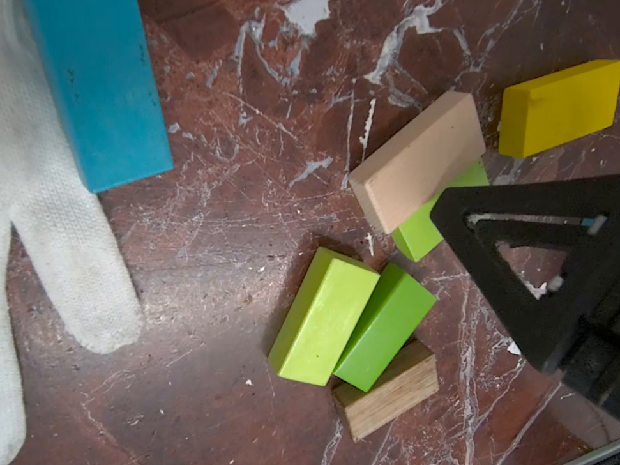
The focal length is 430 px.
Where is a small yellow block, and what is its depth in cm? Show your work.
Location: (559, 106)
Edges: (500, 127), (619, 90)
Apparent size = sqrt((619 - 500)**2 + (127 - 90)**2) = 125 px
Physical size ~ 6.3 cm
Distance from the camera = focal length * physical size / apparent size = 430 * 6.3 / 125 = 21.7 cm
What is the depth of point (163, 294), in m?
0.183
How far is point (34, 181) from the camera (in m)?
0.142
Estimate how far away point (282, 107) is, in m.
0.171
